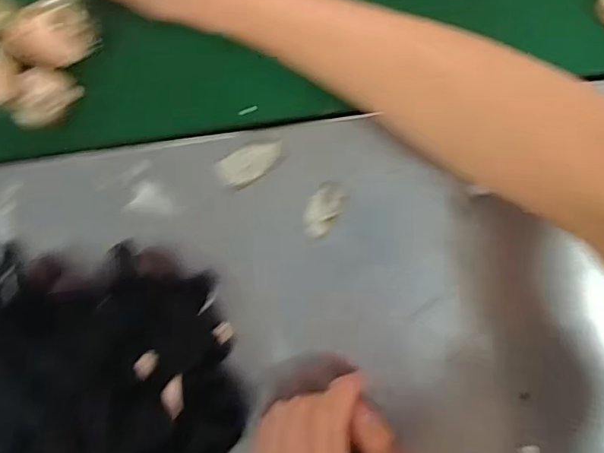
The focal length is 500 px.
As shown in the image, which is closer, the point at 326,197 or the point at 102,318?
the point at 102,318

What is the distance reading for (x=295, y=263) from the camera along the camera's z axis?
1.362 feet

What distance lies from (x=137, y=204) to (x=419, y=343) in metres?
0.24

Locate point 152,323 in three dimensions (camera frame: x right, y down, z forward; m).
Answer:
(-0.099, 0.062, 0.330)

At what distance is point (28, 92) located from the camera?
1.198ft

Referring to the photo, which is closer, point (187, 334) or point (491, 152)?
point (491, 152)

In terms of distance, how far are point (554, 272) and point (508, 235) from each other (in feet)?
0.12

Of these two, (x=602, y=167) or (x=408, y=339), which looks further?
(x=408, y=339)

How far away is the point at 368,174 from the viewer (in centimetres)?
41.0

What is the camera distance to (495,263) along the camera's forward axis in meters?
0.40

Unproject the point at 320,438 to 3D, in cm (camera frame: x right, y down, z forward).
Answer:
(0.9, 12.3, 31.5)

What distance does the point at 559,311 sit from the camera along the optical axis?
0.38 metres

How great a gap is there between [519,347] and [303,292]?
0.528ft

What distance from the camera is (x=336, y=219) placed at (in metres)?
0.35

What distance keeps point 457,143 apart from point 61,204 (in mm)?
286

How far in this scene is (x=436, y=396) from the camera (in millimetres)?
414

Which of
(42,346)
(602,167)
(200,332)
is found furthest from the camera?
(200,332)

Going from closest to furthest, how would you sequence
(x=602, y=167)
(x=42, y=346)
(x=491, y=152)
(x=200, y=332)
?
(x=602, y=167) → (x=491, y=152) → (x=42, y=346) → (x=200, y=332)

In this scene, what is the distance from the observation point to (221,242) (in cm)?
39.0

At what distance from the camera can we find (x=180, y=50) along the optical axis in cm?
43.9

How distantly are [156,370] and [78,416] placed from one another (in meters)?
0.05

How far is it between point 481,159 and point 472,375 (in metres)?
0.21

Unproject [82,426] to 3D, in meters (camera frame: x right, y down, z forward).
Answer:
(-0.133, 0.119, 0.305)
